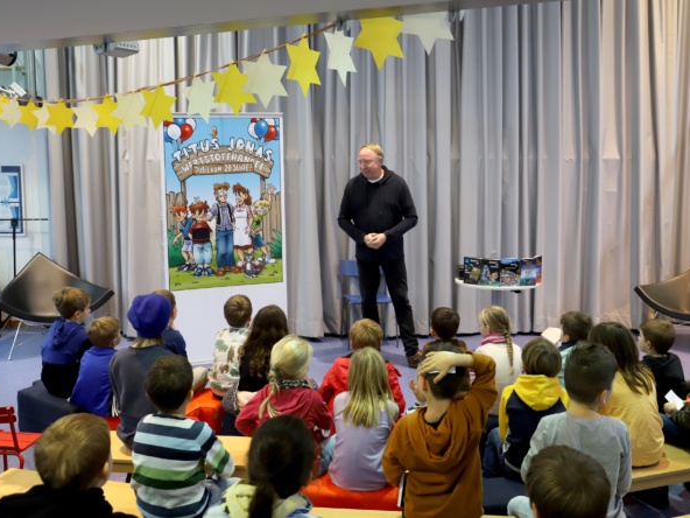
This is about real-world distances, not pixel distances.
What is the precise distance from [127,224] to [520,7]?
404cm

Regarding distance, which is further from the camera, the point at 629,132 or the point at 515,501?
the point at 629,132

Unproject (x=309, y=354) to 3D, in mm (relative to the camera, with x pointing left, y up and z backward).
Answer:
(142, -381, -3050)

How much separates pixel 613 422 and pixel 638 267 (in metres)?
4.87

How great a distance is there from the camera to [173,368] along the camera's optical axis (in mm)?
2597

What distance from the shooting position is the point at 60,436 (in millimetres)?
2004

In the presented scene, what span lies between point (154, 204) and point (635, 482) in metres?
5.00

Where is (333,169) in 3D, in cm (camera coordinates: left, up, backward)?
(10, 81, -688)

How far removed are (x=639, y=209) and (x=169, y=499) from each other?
5648 millimetres

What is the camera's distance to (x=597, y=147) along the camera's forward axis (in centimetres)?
683

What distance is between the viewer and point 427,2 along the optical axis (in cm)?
213

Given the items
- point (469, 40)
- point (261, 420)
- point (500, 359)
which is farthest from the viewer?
point (469, 40)

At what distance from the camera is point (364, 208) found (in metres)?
5.67

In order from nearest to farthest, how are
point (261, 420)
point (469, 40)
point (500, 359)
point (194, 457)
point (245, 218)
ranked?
point (194, 457) → point (261, 420) → point (500, 359) → point (245, 218) → point (469, 40)

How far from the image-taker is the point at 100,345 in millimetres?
3850

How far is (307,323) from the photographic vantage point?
6.84m

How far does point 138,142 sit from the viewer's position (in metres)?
6.85

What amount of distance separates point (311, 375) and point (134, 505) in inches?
116

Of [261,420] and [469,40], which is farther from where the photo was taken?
[469,40]

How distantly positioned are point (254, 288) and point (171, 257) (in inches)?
25.7

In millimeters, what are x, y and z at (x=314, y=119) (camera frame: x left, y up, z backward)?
(278, 1256, -6862)

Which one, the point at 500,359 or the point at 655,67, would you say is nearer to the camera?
the point at 500,359

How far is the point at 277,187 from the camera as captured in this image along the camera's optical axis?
5715 mm
